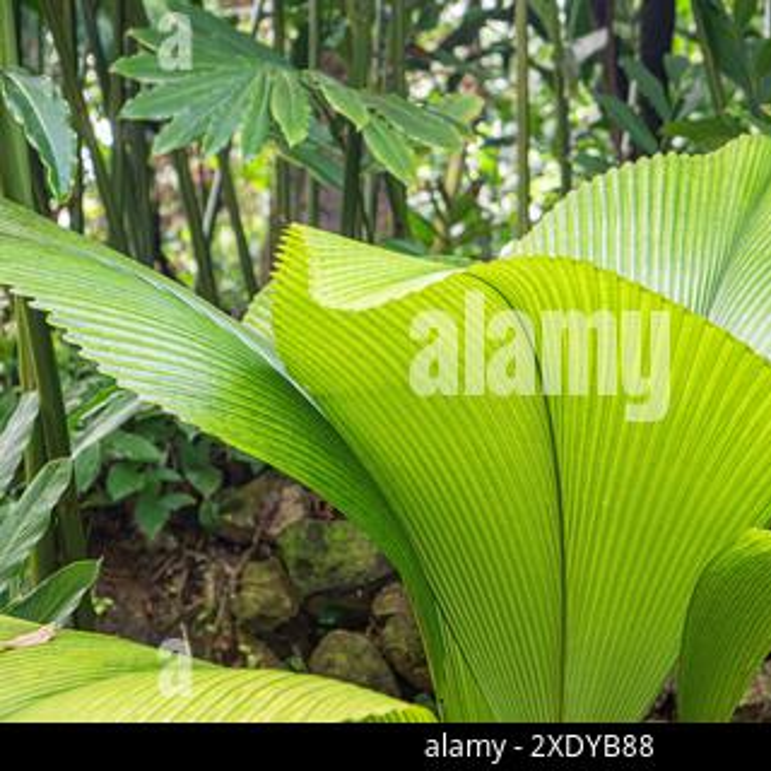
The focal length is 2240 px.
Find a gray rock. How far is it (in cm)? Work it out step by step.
Position in the image: (331, 557)
Opposite edges: (278, 545), (389, 569)
Apparent size = √((389 − 278)² + (569 − 545)²) = 114 px
Actual size ≈ 24.9 cm
Depth = focal length × actual size / apparent size = 2240 × 24.9 / 114 = 489.3 cm
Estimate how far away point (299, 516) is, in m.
4.990
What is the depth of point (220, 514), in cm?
504.7
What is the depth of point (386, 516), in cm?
318.6
